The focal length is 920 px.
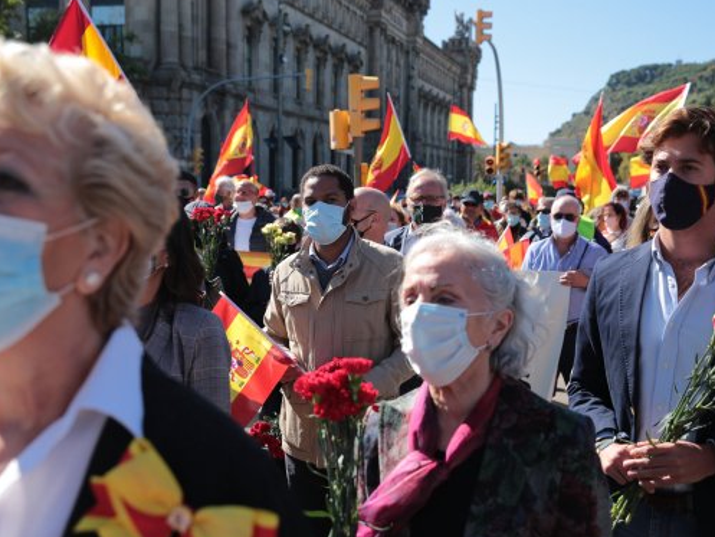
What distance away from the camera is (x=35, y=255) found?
64.4 inches

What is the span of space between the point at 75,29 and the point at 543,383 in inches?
155

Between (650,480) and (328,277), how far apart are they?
6.81ft

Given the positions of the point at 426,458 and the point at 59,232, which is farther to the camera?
the point at 426,458

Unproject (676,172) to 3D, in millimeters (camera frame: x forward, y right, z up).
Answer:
(3404, 1178, 356)

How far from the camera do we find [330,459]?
2.71 meters

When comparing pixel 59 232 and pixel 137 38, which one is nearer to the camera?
pixel 59 232

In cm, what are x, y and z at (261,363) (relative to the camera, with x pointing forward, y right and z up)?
(444, -46, -46)

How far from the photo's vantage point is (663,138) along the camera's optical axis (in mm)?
3484

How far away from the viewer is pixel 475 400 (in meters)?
2.81

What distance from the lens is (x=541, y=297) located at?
3.05m

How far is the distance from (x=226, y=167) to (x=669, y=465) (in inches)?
551

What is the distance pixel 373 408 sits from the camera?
2997 mm

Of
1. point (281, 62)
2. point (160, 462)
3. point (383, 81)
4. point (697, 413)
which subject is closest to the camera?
point (160, 462)

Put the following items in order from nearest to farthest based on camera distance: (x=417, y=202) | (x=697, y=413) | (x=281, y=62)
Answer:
1. (x=697, y=413)
2. (x=417, y=202)
3. (x=281, y=62)

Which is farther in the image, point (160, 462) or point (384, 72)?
point (384, 72)

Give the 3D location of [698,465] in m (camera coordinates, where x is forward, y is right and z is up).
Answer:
(3.02, 1.11, -0.64)

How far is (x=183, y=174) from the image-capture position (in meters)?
8.85

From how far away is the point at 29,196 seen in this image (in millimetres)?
1625

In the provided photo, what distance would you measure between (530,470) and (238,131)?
14751 mm

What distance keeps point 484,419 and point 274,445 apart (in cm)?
163

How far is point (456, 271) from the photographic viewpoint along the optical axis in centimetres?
283

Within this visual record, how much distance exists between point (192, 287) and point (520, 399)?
159cm
